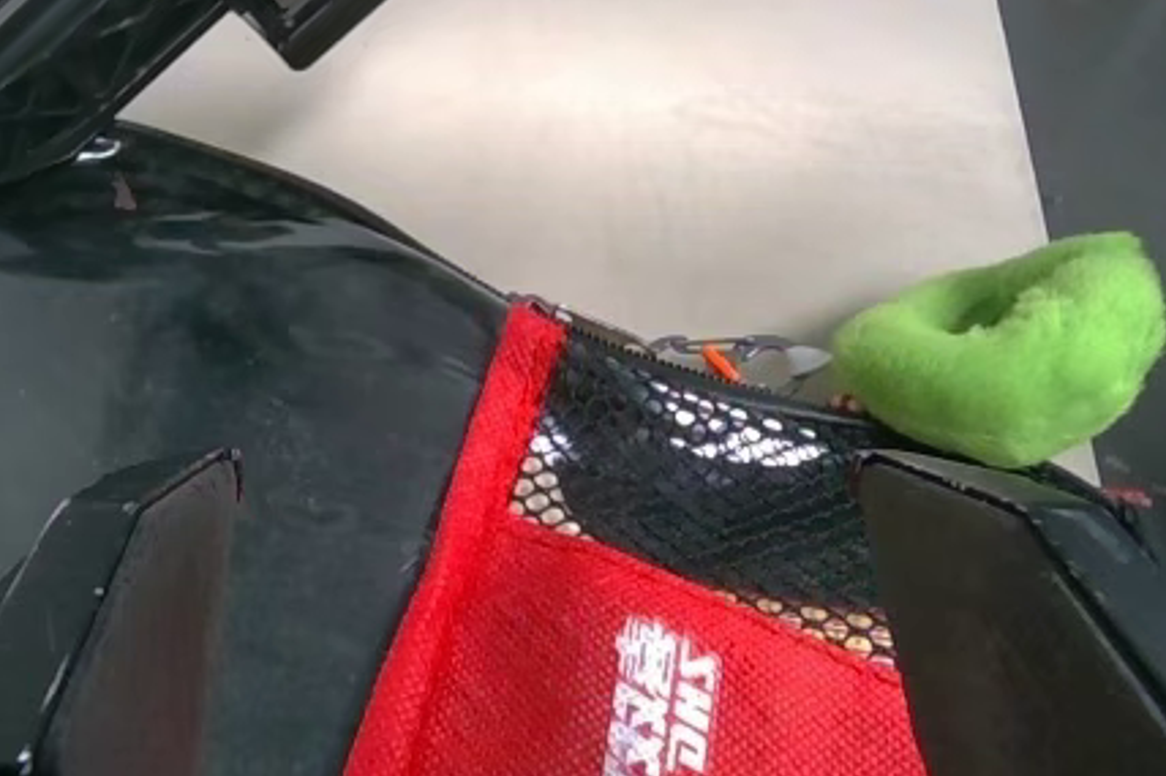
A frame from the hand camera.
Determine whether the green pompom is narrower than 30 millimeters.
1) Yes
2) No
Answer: 2
